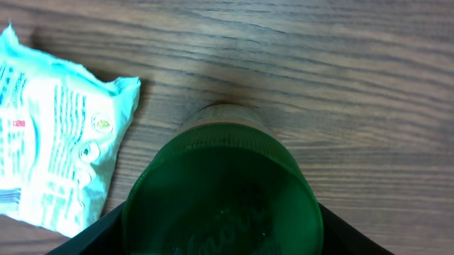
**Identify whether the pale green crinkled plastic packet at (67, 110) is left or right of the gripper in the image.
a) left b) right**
a

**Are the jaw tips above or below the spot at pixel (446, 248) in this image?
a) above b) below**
a

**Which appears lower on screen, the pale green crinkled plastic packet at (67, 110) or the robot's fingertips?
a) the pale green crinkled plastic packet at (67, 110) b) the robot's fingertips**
b

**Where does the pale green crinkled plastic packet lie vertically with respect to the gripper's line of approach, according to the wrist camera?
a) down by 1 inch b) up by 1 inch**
b

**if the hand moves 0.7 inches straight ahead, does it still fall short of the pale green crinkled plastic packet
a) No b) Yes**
b

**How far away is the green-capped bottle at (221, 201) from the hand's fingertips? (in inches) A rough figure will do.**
1 inch

